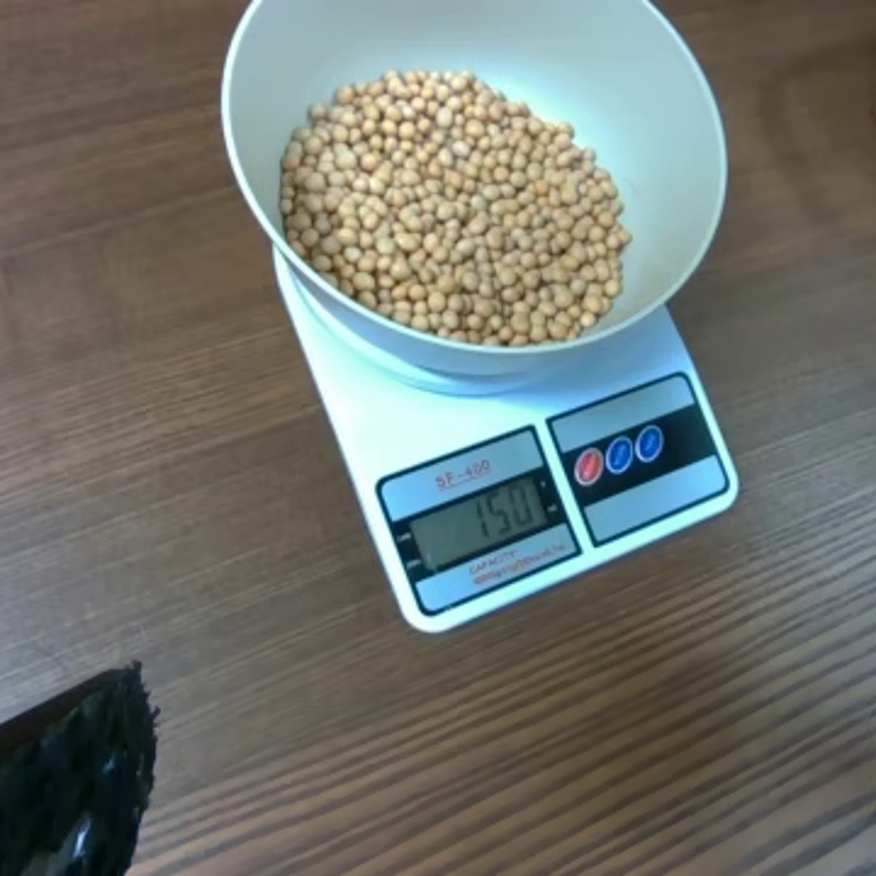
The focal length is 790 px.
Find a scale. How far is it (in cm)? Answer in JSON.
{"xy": [526, 473], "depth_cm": 31.6}
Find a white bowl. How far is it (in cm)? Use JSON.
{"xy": [587, 59], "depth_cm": 31.4}
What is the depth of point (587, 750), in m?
0.311
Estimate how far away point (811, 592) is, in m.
0.350
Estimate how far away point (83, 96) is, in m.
0.340
